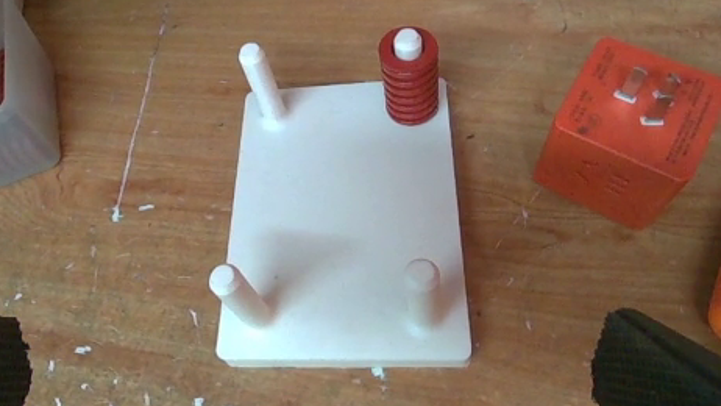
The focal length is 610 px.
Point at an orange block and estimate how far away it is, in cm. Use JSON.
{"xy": [618, 166], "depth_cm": 26.7}
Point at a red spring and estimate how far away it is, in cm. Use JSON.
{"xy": [411, 81], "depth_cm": 30.5}
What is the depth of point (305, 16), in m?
0.42
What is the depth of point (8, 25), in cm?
36.5
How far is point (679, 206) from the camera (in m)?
0.30
